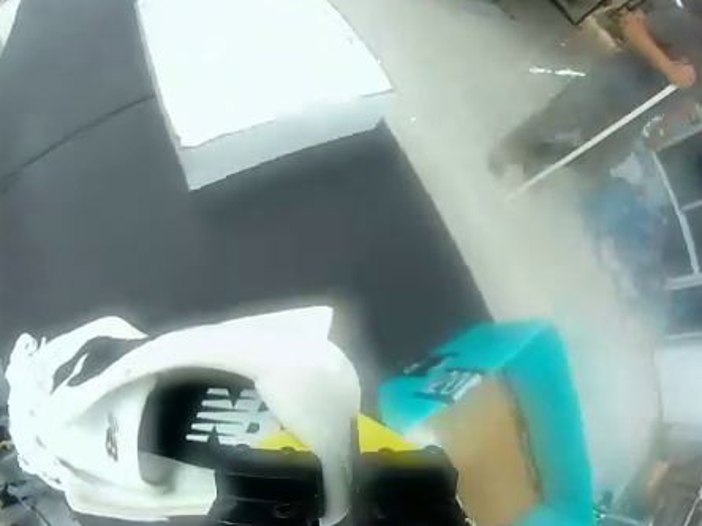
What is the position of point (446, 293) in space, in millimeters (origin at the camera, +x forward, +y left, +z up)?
(470, -139, -42)

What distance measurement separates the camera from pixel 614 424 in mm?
391

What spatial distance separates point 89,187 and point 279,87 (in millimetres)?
301

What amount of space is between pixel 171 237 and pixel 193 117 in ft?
0.506

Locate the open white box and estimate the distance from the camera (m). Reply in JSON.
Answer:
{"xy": [266, 70], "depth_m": 0.365}

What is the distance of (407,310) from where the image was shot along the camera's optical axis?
0.447 metres

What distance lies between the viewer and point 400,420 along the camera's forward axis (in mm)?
276

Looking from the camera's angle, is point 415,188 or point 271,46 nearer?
point 271,46

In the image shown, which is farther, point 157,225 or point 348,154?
point 348,154

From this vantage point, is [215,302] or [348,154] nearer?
[215,302]

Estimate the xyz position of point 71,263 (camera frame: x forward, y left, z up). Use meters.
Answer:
(0.335, 0.375, 0.011)

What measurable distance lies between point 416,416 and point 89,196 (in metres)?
0.496

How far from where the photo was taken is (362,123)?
1.531 ft

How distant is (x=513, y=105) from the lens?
1.282 feet

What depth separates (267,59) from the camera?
1.216 ft

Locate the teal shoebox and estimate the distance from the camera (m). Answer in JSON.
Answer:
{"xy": [495, 417], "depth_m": 0.442}

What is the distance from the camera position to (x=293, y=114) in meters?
0.363

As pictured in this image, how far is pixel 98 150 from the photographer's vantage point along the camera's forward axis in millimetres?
376

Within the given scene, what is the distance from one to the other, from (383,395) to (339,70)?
418mm

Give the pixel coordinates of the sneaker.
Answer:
[165,387]
